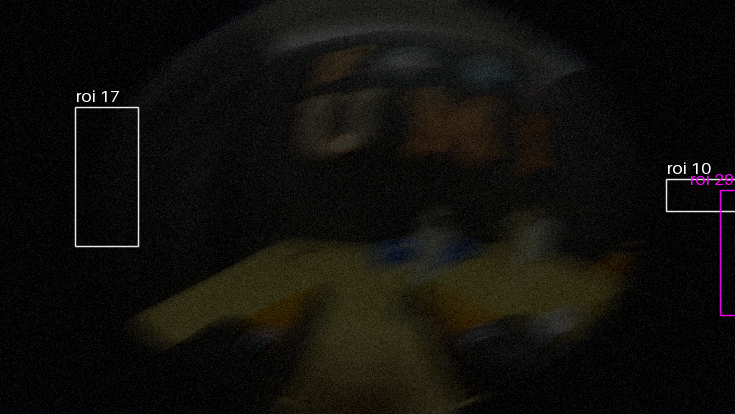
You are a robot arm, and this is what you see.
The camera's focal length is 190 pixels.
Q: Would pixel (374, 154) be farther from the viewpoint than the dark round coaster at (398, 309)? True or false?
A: True.
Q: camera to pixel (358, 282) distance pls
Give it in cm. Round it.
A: 43 cm.
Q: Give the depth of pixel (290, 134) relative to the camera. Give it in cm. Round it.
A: 67 cm.
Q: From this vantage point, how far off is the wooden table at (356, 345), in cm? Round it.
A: 21 cm.
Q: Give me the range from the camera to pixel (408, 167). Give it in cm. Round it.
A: 64 cm.
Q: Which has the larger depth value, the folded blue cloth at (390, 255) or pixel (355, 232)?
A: Pixel (355, 232).
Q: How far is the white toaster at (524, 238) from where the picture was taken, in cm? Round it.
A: 45 cm.
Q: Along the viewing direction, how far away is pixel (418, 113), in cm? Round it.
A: 58 cm.
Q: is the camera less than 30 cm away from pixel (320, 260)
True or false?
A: False.
